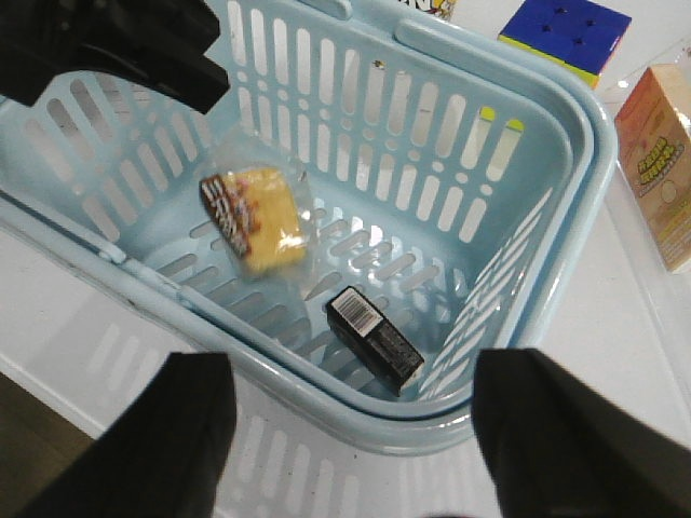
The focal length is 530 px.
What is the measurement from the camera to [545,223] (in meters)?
0.255

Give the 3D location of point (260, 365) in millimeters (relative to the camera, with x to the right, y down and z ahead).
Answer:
(-32, 47, 209)

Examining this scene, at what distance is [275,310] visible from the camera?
413 millimetres

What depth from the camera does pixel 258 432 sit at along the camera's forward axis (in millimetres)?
376

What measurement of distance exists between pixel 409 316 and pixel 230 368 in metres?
0.313

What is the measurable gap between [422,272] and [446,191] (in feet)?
0.245

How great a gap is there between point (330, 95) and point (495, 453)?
0.322m

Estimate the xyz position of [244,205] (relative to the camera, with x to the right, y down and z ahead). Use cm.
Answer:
(-4.7, -2.0, 25.4)

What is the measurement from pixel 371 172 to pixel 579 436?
1.148 ft

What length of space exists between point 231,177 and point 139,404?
0.597ft

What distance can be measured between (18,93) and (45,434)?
45.50 inches

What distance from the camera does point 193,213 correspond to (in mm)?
454

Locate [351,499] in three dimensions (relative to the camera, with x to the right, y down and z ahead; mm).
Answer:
(6, 168, 357)

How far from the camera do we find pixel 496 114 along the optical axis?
0.322 metres

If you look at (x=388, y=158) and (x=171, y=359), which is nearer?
(x=171, y=359)

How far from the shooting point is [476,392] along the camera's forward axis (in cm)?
11.3

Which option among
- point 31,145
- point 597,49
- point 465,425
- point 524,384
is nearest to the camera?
point 524,384

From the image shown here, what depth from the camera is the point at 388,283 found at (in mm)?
428

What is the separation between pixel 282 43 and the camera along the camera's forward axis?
37.3cm

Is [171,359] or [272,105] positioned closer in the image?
[171,359]

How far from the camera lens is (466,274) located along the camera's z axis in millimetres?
431

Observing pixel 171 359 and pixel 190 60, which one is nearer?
pixel 171 359

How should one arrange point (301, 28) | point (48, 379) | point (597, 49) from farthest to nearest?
point (597, 49)
point (48, 379)
point (301, 28)
